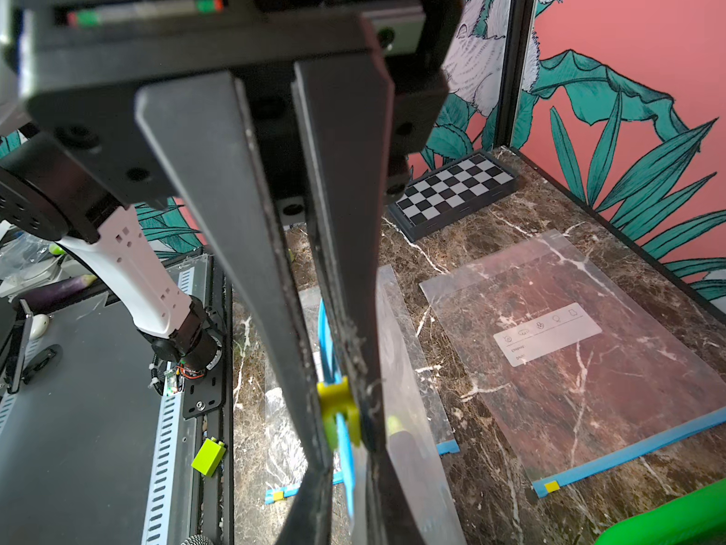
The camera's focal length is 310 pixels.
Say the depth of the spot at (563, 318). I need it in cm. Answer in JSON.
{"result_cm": 48.8}
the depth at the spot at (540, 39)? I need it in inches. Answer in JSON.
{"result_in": 24.5}
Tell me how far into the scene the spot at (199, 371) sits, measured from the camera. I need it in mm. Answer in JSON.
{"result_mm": 520}
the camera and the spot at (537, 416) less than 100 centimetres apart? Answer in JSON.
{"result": true}
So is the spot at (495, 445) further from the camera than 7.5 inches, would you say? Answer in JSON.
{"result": true}
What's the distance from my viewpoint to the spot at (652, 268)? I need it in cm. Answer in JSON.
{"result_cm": 51.2}
